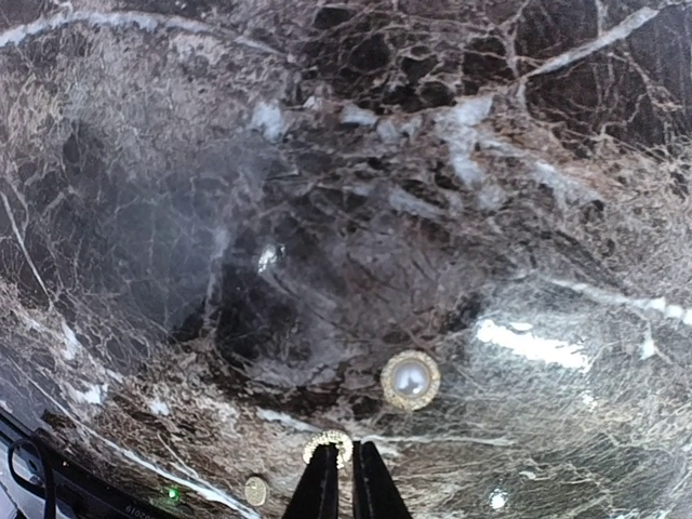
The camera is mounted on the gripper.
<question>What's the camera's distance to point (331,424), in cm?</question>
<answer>10.6 cm.</answer>
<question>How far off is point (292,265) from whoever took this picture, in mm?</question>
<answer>89 mm.</answer>
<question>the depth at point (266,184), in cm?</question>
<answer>8.2 cm.</answer>
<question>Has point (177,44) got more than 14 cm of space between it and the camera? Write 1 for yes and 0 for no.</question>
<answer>0</answer>
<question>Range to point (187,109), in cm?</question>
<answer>7.8 cm.</answer>
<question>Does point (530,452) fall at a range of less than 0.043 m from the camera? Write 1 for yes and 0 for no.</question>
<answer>0</answer>
